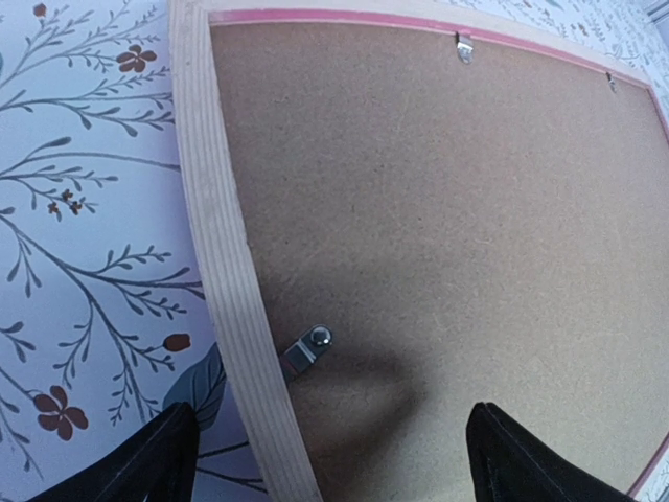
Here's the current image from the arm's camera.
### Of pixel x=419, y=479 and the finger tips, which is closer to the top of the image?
the finger tips

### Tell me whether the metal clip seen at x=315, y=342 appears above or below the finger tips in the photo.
above

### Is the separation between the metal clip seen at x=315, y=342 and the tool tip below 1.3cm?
no

